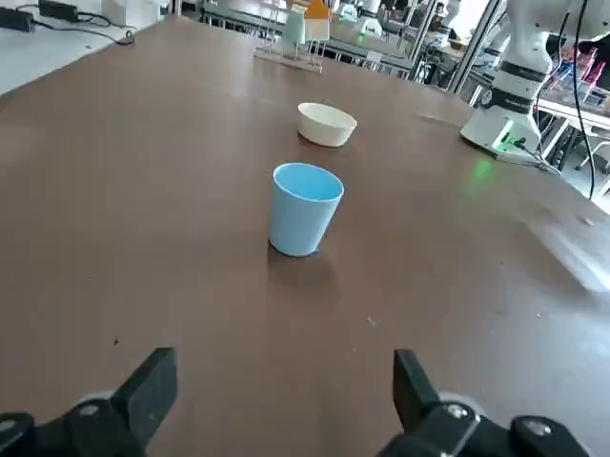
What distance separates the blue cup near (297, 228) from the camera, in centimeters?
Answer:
38.6 cm
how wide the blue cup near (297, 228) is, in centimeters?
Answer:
6.4 cm
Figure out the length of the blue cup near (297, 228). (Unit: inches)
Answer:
4.0 in
